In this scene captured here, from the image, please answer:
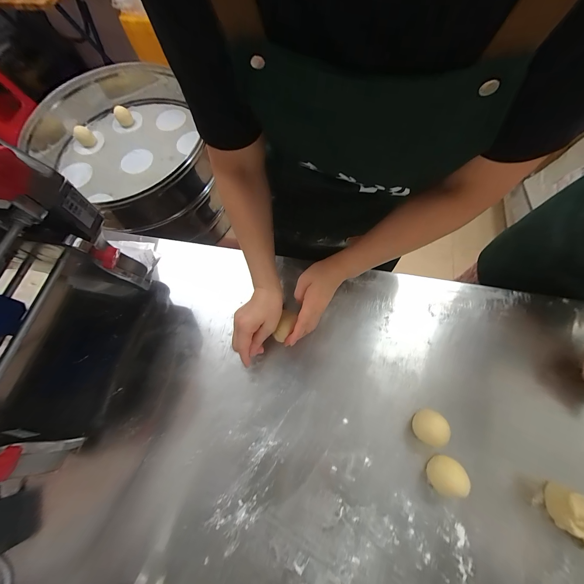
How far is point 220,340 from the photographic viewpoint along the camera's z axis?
0.466 m

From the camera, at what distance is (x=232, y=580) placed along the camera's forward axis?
0.343 m

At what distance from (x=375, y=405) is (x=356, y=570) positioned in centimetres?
21.2

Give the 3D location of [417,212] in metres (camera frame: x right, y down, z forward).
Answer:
(0.171, -0.108, 0.340)

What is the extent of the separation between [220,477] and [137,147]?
0.915 m

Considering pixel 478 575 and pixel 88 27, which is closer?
pixel 478 575

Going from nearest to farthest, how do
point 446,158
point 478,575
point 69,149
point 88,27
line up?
point 446,158 < point 478,575 < point 69,149 < point 88,27

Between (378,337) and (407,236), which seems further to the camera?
(378,337)

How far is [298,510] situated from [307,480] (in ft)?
0.129

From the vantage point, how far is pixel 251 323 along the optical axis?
0.387 m

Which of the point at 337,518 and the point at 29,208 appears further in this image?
the point at 337,518

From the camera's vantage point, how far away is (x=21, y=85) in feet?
4.471

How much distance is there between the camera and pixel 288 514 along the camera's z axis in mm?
368

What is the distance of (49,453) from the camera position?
1.165 feet

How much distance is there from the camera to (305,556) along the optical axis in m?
0.351

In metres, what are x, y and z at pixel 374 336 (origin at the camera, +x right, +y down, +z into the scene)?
(0.153, 0.082, 0.462)

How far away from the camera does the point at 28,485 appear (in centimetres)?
40.4

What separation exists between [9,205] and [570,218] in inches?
32.99

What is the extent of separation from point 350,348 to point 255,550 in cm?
32.4

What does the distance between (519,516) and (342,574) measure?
267 mm

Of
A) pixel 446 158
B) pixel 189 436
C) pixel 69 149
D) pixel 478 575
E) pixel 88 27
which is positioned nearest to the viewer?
pixel 446 158

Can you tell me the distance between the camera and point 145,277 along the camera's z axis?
485 millimetres

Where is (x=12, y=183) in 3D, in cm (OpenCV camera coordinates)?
(-25.4, -9.8, 22.7)
